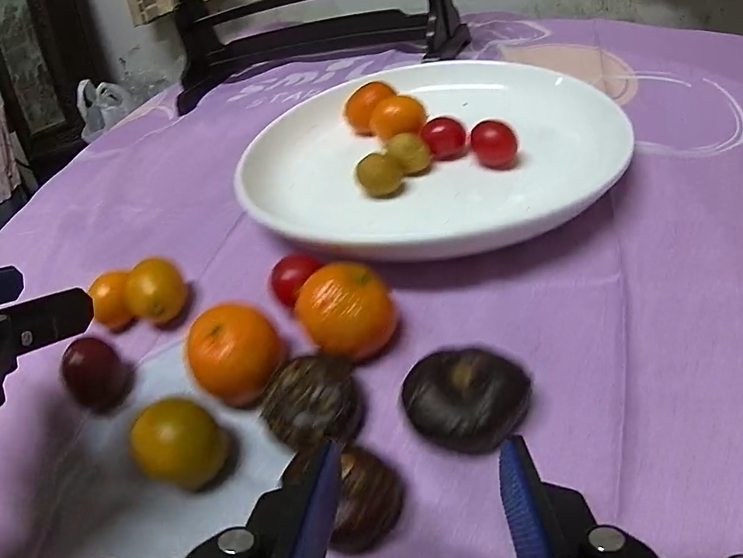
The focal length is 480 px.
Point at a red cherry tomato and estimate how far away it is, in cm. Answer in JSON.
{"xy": [492, 138], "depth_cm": 27.0}
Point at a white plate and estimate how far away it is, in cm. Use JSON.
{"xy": [298, 187], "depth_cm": 30.3}
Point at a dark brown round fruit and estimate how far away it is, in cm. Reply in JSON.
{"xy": [95, 373], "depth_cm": 19.8}
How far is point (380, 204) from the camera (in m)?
0.276
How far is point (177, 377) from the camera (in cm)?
21.8
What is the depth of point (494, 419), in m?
0.159
